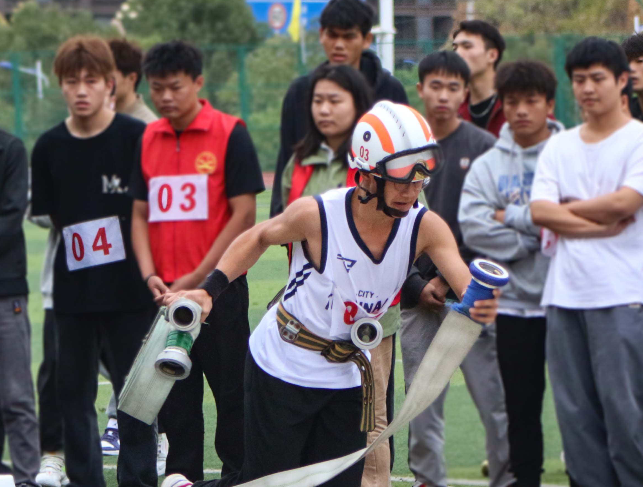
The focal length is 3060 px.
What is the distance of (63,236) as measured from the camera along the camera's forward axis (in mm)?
15809

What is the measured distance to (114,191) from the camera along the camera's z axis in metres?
15.7

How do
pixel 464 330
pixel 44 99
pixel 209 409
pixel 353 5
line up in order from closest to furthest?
pixel 464 330, pixel 209 409, pixel 353 5, pixel 44 99

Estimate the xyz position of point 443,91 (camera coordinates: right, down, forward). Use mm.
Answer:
(623, -775, 15633)

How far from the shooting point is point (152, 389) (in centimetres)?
1050

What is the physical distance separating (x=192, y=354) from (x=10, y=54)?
153ft

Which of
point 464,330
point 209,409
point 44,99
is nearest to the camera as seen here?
point 464,330

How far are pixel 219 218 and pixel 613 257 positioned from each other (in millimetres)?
2150

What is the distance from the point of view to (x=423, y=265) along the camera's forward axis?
12355 mm

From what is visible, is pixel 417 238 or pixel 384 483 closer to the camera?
pixel 417 238

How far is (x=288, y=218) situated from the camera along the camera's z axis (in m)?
10.6

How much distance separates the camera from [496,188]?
50.3 feet

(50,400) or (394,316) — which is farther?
(50,400)

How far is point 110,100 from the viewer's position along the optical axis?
54.8 ft

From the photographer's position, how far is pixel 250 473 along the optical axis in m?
10.8

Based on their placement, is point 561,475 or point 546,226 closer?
point 546,226

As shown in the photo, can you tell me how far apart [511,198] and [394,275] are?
4700 millimetres

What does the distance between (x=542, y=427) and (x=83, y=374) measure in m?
2.76

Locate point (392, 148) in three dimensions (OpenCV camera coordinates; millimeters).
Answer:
(238, -319, 10294)

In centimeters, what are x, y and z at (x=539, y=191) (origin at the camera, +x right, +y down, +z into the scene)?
(102, -24, 1439)

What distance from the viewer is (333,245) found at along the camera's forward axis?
10.5m

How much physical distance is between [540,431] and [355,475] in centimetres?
481

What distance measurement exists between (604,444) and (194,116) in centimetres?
266
